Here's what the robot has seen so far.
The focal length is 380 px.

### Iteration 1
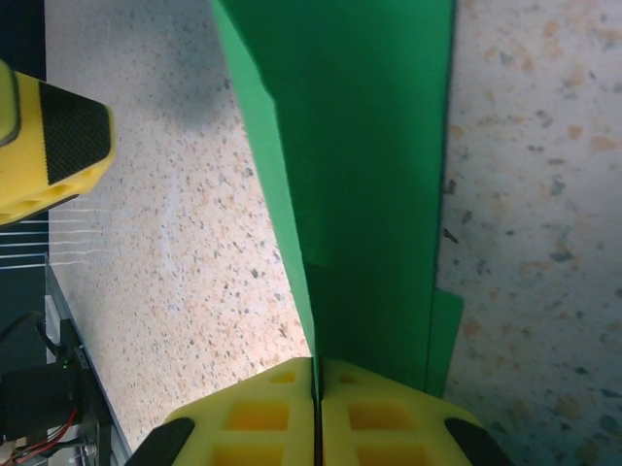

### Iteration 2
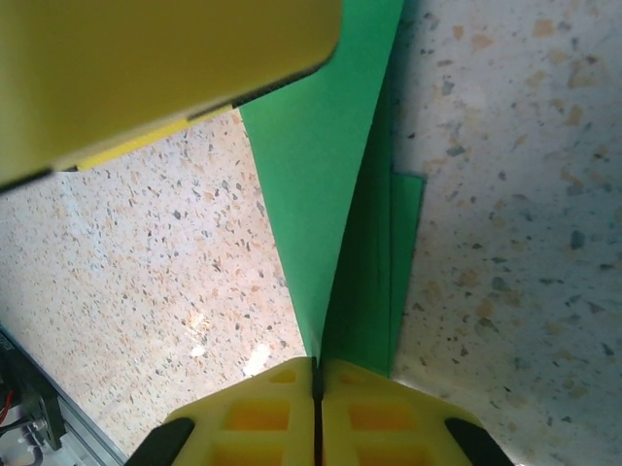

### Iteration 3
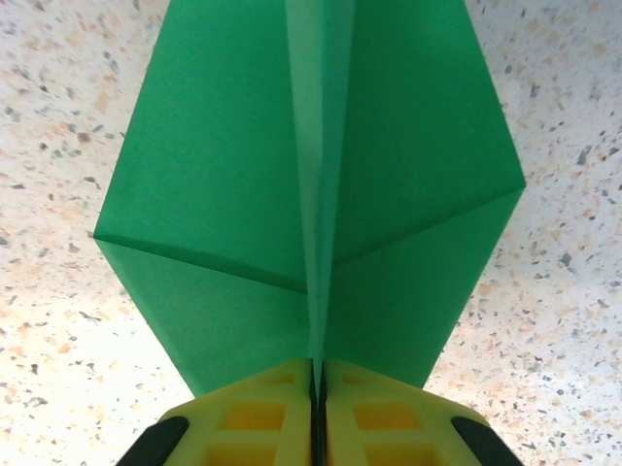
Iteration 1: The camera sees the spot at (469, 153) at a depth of 76 millimetres.
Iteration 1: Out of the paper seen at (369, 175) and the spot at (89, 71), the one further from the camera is the spot at (89, 71).
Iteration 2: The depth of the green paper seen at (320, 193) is 91 millimetres.
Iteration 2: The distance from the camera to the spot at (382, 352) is 95 millimetres.
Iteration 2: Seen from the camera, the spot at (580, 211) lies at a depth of 64 millimetres.
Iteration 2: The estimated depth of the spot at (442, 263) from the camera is 81 millimetres.
